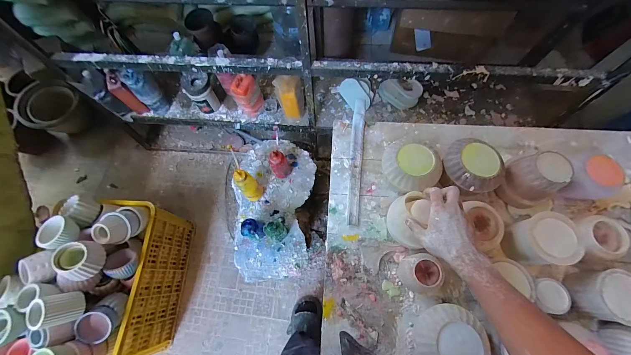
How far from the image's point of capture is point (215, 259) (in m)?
1.34

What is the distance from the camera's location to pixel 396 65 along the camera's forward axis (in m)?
0.90

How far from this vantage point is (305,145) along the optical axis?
60.74 inches

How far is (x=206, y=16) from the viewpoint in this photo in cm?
142.7

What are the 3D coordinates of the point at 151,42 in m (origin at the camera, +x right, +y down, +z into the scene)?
(-1.137, -0.938, 1.870)

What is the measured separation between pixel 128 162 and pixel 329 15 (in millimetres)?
1383

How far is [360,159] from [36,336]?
1069mm

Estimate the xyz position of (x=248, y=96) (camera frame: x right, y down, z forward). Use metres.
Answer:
(-0.275, -0.334, 1.112)

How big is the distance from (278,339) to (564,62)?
2.02 meters

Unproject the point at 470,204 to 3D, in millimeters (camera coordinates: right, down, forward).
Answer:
(324, 57, 564)

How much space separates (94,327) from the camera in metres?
0.89

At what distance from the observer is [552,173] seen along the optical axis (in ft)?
1.79

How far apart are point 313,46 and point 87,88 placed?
957 millimetres

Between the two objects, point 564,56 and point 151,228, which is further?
point 564,56

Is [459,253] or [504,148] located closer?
[459,253]

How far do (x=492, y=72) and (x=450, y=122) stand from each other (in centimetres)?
33.4

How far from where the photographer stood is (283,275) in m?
0.97

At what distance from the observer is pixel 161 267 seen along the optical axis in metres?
1.13

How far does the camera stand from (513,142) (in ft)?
2.29

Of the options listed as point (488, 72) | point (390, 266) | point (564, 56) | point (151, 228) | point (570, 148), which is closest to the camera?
point (390, 266)

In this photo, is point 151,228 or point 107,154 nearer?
point 151,228

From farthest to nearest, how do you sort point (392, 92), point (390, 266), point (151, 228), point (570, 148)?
point (392, 92)
point (151, 228)
point (570, 148)
point (390, 266)

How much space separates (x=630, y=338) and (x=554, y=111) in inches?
34.10
